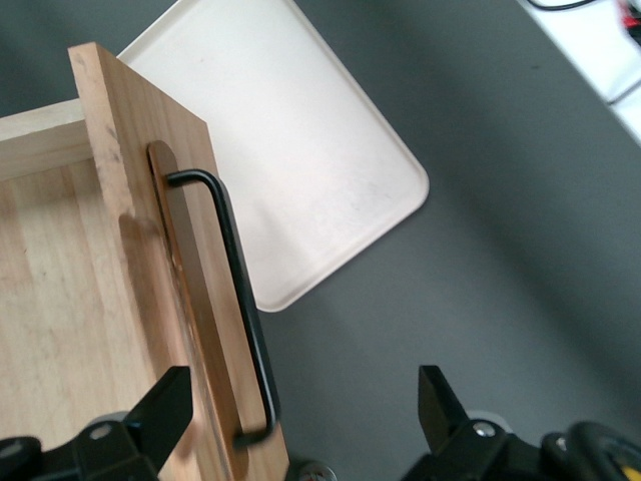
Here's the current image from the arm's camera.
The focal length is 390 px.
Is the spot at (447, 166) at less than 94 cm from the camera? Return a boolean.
True
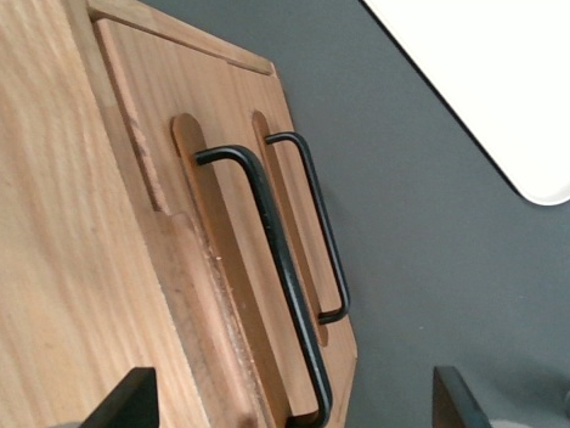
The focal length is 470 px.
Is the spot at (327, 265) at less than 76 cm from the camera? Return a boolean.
True
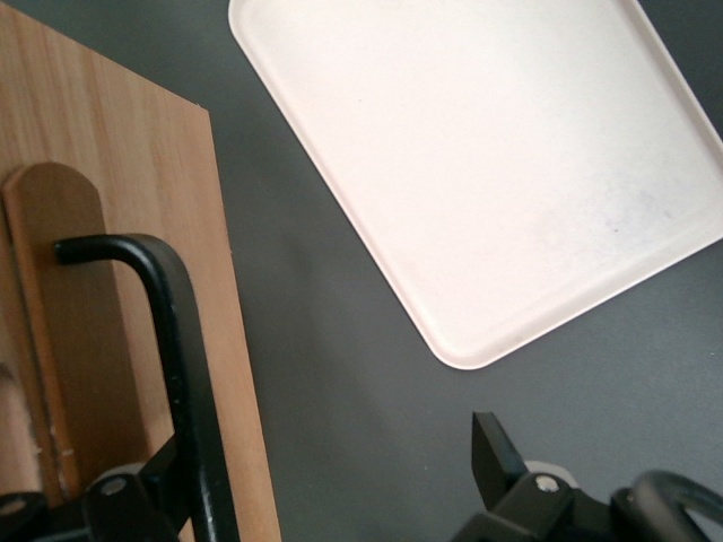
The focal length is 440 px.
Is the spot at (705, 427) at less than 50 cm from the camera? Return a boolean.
True
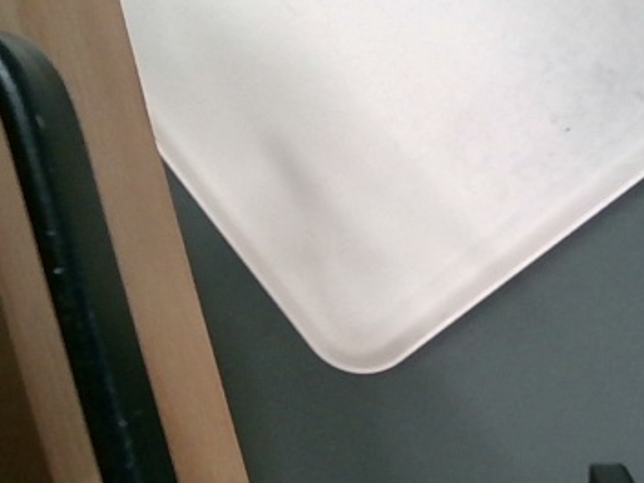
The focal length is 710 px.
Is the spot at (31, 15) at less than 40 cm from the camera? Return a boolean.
True
